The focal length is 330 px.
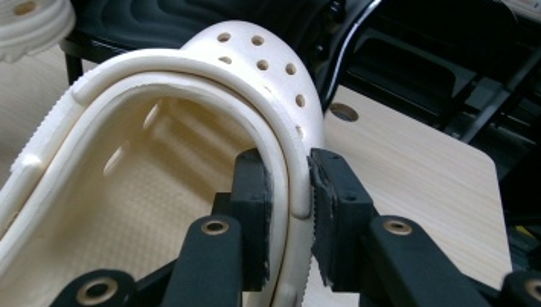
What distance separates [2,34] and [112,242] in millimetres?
187

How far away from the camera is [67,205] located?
111mm

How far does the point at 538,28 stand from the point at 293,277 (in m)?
1.320

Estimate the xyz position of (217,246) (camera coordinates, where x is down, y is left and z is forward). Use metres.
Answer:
(0.018, 0.011, 0.065)

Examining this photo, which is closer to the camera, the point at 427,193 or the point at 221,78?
the point at 221,78

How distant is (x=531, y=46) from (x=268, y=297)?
182.6 cm

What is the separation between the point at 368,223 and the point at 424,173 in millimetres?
443

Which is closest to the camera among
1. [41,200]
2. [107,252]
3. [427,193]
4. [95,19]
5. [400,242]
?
[400,242]

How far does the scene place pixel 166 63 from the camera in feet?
0.316

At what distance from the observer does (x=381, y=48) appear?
1471 mm

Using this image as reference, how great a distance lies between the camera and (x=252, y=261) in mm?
79

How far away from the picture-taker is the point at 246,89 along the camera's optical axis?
0.095 meters

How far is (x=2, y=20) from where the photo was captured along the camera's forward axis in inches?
8.80

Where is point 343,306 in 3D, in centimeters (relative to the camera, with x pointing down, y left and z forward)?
(13.5, -6.4, 29.3)

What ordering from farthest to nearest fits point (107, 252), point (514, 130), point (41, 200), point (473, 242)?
point (514, 130) > point (473, 242) > point (107, 252) > point (41, 200)

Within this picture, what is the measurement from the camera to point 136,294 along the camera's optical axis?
59 millimetres

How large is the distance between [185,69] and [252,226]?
0.050 meters

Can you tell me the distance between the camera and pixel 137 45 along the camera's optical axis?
0.973ft

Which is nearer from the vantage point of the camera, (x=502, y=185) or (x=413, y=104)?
(x=413, y=104)

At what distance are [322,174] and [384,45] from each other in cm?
157.1

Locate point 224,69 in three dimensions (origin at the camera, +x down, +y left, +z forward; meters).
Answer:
(-0.024, 0.013, 0.095)

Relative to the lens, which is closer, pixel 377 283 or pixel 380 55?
pixel 377 283

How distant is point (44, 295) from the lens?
112mm
